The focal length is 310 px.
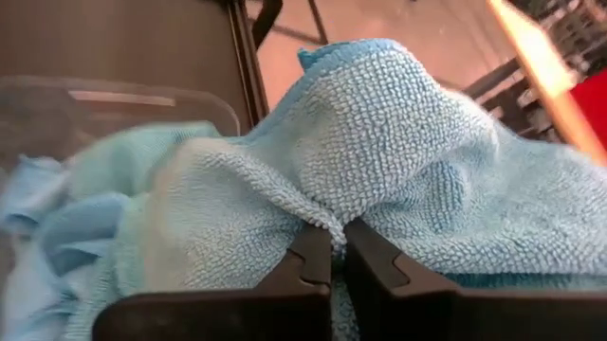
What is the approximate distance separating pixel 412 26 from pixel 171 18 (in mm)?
3159

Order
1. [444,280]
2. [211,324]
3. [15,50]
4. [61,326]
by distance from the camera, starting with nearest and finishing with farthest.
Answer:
[211,324] → [444,280] → [61,326] → [15,50]

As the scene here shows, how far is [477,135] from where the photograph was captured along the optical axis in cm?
10.2

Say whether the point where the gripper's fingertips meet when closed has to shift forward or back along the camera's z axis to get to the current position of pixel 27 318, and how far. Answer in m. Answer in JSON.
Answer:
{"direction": "forward", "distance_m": 0.061}

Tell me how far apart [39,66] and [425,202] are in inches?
15.18

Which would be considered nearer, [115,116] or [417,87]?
[417,87]

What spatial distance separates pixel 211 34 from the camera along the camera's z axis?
0.45 metres

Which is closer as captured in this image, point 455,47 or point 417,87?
point 417,87

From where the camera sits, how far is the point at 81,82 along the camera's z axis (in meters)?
0.32

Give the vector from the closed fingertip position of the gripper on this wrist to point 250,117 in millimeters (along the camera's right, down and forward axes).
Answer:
(-86, -93, 313)

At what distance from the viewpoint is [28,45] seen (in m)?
0.31

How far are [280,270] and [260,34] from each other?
565mm

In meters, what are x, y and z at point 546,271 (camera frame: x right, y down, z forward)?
(0.071, 0.029, 0.089)

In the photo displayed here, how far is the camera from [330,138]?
9.3 centimetres

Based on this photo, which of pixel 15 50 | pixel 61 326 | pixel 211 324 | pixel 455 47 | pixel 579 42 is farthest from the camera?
pixel 455 47

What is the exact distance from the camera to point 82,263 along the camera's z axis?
18.2 centimetres

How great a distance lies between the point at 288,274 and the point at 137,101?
35.4cm

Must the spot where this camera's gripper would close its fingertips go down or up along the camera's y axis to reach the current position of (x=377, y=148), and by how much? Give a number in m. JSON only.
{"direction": "up", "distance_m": 0.026}

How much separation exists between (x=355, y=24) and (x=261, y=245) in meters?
2.67

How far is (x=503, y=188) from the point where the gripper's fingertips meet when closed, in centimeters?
6.6

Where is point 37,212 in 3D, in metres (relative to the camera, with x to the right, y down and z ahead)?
(-0.190, 0.029, 0.215)

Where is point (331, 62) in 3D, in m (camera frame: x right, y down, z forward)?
(0.008, -0.034, 0.094)

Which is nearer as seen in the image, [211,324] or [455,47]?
[211,324]

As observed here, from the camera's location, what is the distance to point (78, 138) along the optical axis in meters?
0.30

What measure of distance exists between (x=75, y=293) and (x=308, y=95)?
0.599ft

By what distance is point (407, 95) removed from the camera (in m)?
0.09

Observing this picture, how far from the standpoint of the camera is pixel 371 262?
0.07 meters
